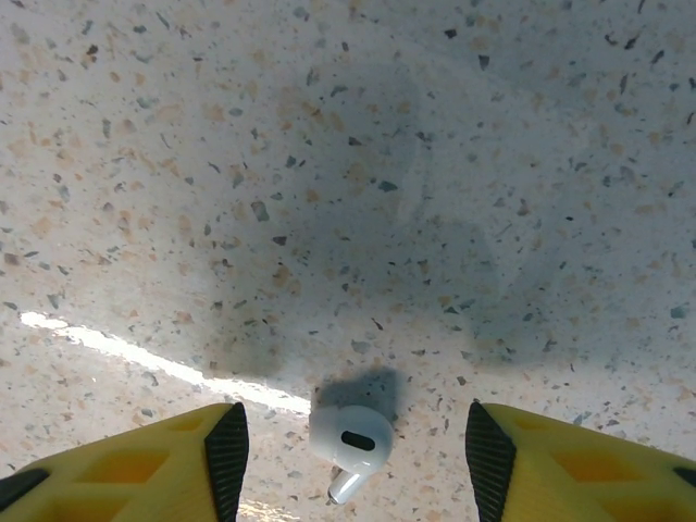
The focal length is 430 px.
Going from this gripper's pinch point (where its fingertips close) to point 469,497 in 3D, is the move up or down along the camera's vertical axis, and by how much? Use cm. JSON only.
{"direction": "down", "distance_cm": 3.1}

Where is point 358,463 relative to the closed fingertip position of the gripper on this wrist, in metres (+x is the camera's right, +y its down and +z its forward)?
(0.001, 0.011, 0.005)

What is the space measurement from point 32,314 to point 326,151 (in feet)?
0.26

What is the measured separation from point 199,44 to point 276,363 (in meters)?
0.07

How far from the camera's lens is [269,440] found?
0.11 metres

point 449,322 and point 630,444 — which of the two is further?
point 449,322

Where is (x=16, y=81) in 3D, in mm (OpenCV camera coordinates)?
(-67, -37, 85)

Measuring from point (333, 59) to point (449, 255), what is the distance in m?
0.05

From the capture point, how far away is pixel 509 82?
86mm

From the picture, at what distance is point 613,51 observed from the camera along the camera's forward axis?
8.4 cm

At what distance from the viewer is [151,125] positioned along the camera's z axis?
0.288ft

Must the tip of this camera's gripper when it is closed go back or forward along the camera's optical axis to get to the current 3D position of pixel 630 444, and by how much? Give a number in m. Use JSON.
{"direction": "back", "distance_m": 0.024}

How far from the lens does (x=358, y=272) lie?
9.8 cm

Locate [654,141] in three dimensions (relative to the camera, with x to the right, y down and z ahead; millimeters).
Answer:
(65, -26, 90)

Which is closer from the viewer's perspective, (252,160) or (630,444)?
(630,444)

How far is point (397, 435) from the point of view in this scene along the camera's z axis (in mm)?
112

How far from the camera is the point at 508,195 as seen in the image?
0.09 m

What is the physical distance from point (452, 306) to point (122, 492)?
0.242 feet

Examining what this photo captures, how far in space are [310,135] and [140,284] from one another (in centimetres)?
5.2

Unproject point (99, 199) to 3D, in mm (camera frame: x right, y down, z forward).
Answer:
(-55, -14, 92)

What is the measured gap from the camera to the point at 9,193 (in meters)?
0.09

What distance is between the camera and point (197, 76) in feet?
0.28

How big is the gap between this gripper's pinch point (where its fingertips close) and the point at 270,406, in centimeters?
2.7

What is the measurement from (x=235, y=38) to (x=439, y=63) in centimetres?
4.1
